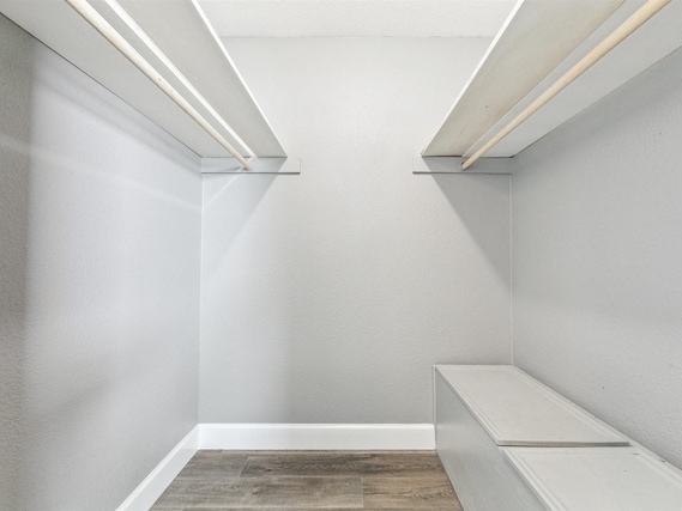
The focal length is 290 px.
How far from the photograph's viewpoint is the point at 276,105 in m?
1.81

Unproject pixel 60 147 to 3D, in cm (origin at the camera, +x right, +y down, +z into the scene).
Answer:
(-87, -34, 93)

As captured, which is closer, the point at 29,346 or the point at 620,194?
the point at 29,346

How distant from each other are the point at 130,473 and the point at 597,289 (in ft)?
6.57

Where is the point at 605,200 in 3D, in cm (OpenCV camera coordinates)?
(99, -21, 109)

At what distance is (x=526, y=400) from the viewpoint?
1271mm

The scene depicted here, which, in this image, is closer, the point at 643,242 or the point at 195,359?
the point at 643,242

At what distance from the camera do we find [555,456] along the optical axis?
911mm

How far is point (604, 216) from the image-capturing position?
109cm

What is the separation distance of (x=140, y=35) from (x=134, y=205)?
24.0 inches

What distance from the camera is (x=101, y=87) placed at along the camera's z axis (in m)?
1.07

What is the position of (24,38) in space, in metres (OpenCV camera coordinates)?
(-0.88, -0.61, 0.84)

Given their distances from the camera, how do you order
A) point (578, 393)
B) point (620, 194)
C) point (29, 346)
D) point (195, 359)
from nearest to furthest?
point (29, 346) < point (620, 194) < point (578, 393) < point (195, 359)

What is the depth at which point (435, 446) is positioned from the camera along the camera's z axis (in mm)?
1712

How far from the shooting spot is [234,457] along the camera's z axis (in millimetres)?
1663

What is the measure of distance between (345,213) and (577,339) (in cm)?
127

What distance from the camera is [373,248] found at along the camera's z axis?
5.84 ft

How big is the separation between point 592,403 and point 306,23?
2.32 metres

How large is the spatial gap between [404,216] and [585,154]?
870 mm

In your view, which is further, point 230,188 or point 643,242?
point 230,188

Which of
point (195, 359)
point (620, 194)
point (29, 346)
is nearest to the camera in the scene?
point (29, 346)

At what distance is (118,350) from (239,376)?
0.77 m

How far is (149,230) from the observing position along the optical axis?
1320 mm
